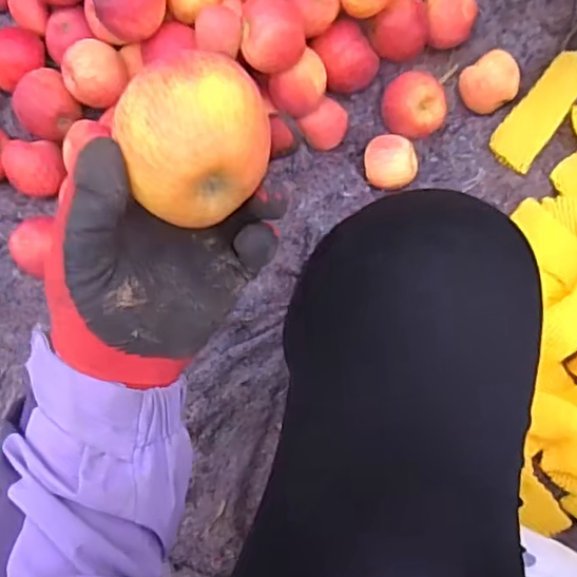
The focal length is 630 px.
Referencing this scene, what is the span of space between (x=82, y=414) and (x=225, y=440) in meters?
0.55

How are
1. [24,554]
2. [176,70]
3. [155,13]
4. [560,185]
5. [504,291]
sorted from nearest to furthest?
[176,70] → [24,554] → [504,291] → [155,13] → [560,185]

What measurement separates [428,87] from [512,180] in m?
0.17

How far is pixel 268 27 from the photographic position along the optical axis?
29.99 inches

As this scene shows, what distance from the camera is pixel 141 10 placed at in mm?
770

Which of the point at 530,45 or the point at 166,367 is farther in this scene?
the point at 530,45

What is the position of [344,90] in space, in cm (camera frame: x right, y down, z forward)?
(7.5, -25.3, 87.3)

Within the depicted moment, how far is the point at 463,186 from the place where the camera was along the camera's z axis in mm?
891

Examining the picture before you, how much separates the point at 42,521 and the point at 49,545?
0.01m

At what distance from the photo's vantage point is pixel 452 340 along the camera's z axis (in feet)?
1.43

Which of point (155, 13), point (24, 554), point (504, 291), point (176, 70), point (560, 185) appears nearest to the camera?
point (176, 70)

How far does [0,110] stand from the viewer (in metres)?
0.91

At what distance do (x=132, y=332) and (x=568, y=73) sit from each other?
0.76 metres

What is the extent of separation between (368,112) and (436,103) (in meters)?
0.10

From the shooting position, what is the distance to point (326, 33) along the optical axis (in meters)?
0.85

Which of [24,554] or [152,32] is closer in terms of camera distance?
[24,554]

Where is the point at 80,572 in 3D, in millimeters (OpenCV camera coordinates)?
(-113, 155, 326)

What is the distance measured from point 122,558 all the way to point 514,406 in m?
0.28

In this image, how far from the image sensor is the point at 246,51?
2.587 ft

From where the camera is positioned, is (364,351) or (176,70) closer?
(176,70)

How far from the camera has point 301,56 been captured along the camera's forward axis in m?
0.79

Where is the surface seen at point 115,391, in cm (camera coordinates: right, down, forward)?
(-9.3, 5.8, 33.7)

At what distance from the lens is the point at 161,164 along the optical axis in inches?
10.74
